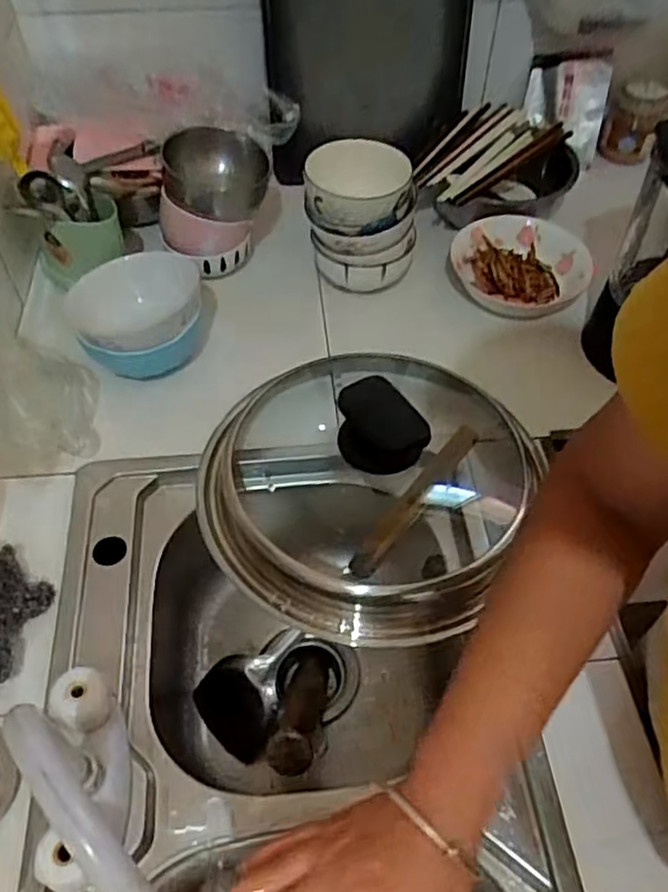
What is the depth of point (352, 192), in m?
0.76
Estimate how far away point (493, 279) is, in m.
0.85
